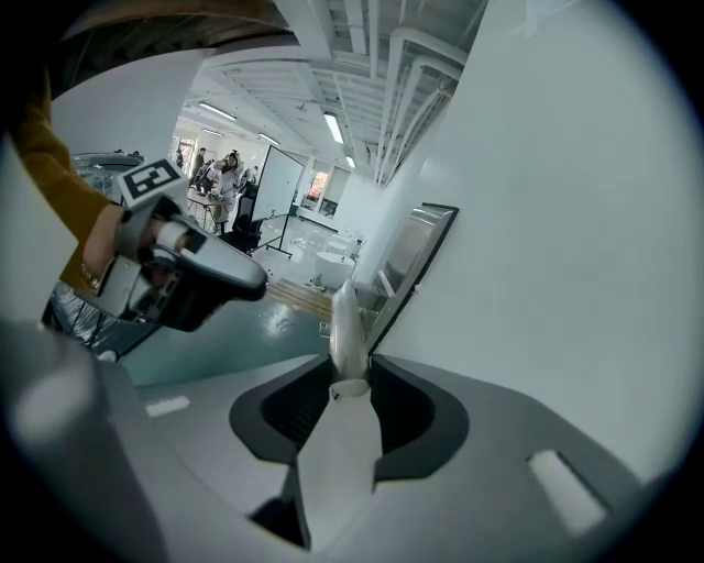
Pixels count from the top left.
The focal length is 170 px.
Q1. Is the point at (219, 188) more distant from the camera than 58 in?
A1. yes

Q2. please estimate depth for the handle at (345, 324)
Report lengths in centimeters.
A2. 11.6 cm

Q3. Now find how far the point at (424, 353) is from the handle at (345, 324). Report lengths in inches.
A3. 2.5 in

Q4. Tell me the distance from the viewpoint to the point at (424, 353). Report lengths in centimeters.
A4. 11.6 cm

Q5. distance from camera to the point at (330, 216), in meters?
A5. 4.788 m

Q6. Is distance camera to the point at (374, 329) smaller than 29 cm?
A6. yes

